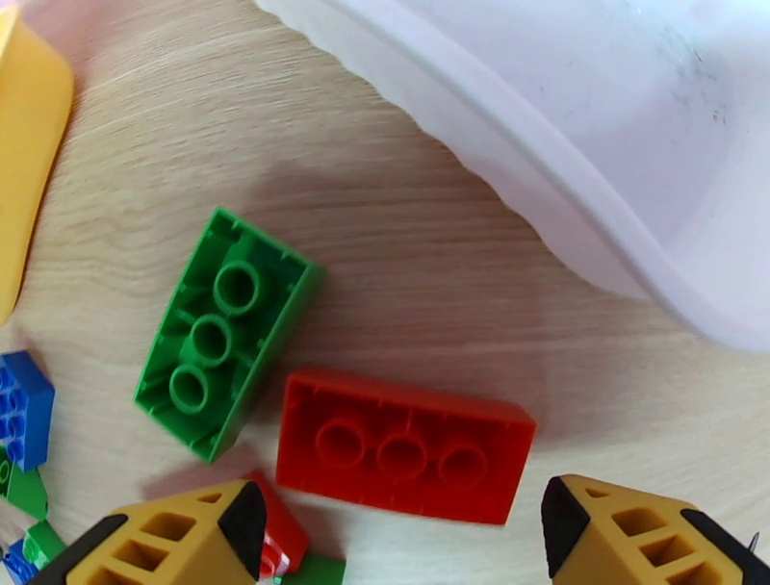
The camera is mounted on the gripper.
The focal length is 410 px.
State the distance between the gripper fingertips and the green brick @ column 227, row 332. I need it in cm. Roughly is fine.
It's 6 cm.
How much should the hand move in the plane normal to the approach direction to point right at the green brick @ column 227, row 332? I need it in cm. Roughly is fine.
The gripper should go 5 cm left and 3 cm up.
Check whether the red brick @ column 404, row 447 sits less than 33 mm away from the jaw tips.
yes
